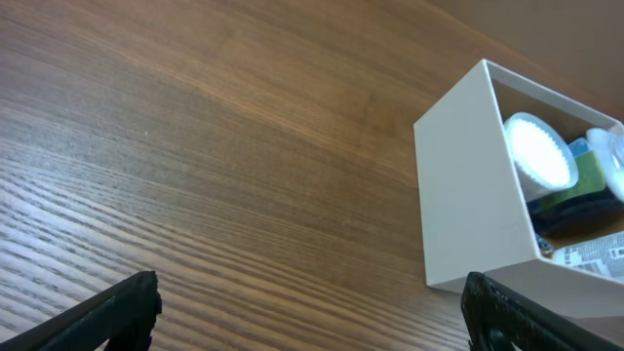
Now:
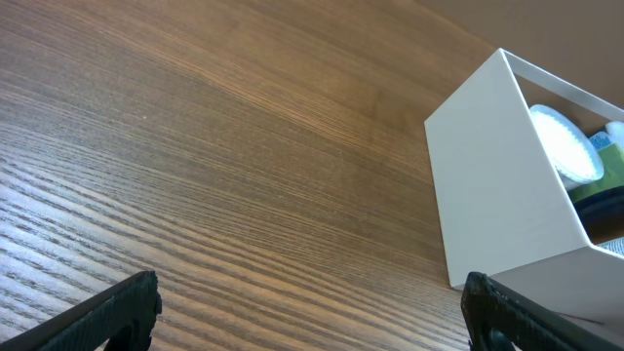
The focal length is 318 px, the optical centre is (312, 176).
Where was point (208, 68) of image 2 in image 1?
[204, 80]
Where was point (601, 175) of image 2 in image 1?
[574, 183]
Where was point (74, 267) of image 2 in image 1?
[89, 273]
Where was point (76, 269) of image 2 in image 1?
[91, 275]
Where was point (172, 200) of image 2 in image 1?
[171, 210]
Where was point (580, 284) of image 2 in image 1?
[540, 287]
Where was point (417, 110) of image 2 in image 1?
[407, 113]
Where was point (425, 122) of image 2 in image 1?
[414, 125]
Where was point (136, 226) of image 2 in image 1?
[140, 235]
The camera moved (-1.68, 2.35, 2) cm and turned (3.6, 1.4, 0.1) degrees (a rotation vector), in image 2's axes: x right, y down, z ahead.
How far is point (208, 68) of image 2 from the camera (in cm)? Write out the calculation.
Same point in image 1: (204, 80)
Lens distortion: small
Without the rotation = (204, 80) rotated by (-3.6, -1.4, -0.1) degrees = (197, 101)
Shift in y = 101 - 68 = 33 px
Pixels from centre = 101 - 176 = -75 px
Depth = (focal length · move down - pixels from centre · move ahead) / shift = (318 · 2.35 - (-75) · 2) / 33 = (747.3 - (-150)) / 33 = 897.3 / 33 = 27.2 cm
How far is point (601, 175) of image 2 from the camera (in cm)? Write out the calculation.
Same point in image 1: (574, 183)
Lens distortion: small
Without the rotation = (574, 183) rotated by (-3.6, -1.4, -0.1) degrees = (562, 202)
Shift in x = 562 - 601 = -39 px
Pixels from centre = 562 - 312 = 250 px
Depth = (focal length · move right - pixels from centre · move ahead) / shift = (318 · (-1.68) - 250 · 2) / (-39) = (-534.24 - 500) / (-39) = -1034.24 / (-39) = 26.5 cm
